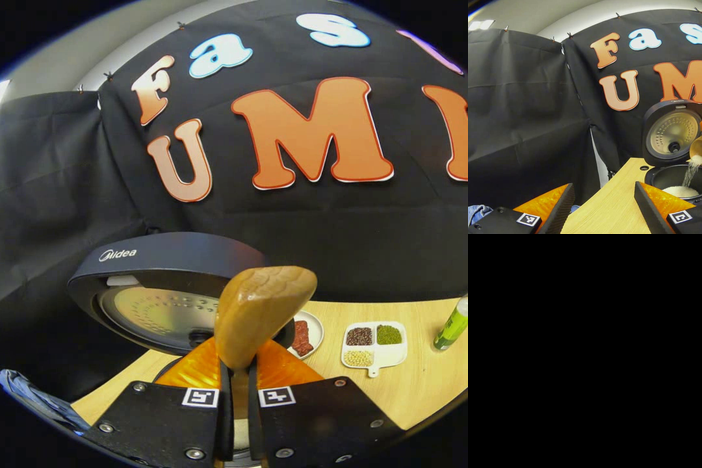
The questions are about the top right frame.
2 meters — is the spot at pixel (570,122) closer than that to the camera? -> Yes
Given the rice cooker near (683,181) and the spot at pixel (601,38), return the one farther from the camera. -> The spot at pixel (601,38)
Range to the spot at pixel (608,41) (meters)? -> About 0.885 meters
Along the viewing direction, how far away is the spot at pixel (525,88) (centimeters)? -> About 73.0 centimeters
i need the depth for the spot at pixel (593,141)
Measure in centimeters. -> About 119.8 centimeters
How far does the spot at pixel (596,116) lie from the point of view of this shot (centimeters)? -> About 112.1 centimeters
